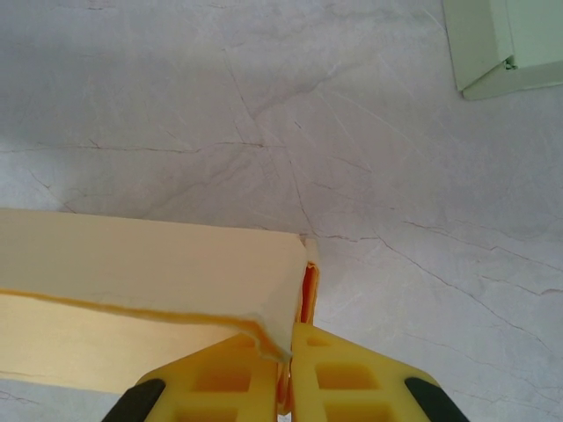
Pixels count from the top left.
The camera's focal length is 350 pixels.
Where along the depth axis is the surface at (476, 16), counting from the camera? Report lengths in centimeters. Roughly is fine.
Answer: 15 cm
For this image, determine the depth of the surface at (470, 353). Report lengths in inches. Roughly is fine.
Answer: 7 in
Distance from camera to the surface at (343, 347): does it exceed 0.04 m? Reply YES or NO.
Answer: YES
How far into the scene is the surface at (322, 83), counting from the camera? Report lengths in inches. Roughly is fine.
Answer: 7 in
